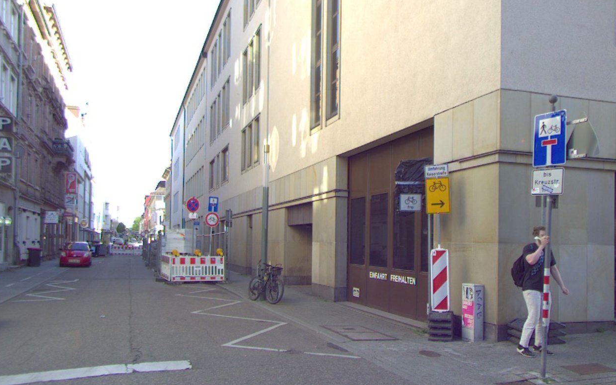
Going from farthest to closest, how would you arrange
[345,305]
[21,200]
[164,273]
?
[21,200] > [164,273] > [345,305]

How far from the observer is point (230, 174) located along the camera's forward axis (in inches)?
1117

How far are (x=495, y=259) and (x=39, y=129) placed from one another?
33.9 metres

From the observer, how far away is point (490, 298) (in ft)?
25.9

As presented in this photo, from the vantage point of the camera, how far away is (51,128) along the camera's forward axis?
3905cm

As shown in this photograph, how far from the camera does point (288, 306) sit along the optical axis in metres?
11.8

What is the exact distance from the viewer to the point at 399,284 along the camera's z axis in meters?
11.4

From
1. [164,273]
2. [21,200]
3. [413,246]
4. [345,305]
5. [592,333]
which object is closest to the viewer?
[592,333]

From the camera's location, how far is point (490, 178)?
26.7ft

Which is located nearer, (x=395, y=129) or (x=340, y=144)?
(x=395, y=129)

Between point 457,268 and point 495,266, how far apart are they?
2.93 feet

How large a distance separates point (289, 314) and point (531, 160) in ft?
20.3

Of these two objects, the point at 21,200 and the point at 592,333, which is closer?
the point at 592,333

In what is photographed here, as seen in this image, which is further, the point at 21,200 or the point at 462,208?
the point at 21,200

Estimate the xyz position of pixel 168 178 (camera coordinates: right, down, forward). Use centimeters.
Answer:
(-2157, -207, 7526)

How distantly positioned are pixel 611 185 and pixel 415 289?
14.1 ft

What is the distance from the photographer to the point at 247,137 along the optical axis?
25.0 m

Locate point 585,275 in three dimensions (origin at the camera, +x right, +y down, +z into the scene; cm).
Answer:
(482, 138, 838)

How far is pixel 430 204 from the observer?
8807mm

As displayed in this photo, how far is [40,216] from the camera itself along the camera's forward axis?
34.5 meters

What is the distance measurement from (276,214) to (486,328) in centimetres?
1239

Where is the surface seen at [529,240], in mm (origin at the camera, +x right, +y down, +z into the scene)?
(3209, 676, 7011)

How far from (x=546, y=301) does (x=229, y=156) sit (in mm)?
23329
